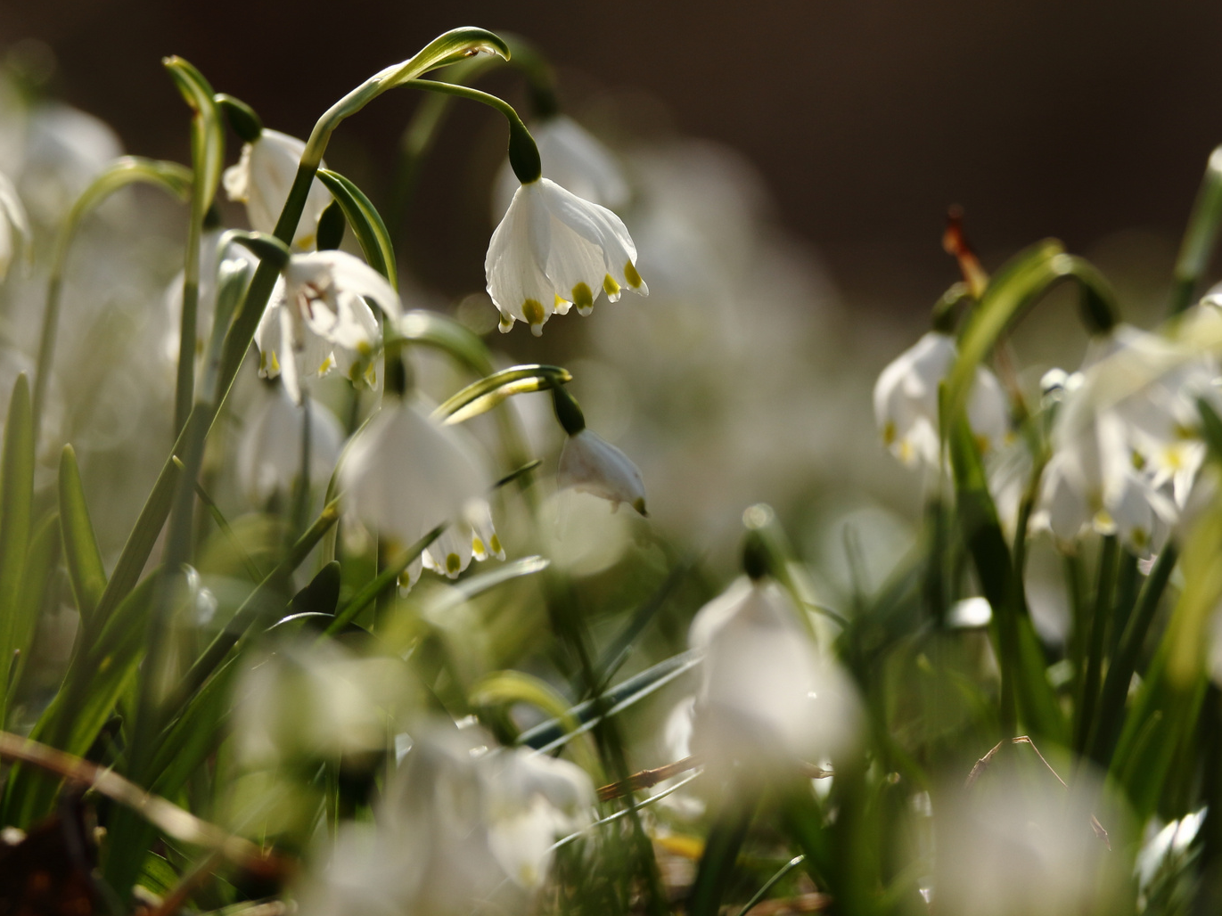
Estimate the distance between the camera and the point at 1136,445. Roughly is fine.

That's 26 cm.

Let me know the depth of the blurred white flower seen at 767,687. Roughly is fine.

Somewhere near 22 cm.

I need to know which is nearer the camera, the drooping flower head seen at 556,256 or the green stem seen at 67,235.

The drooping flower head is closer.

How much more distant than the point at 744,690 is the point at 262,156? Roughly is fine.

That's about 5 cm.

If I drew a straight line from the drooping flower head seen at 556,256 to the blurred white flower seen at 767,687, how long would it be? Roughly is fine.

It comes to 7 cm.

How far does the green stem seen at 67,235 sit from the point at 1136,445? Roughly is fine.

Estimated: 18 cm.

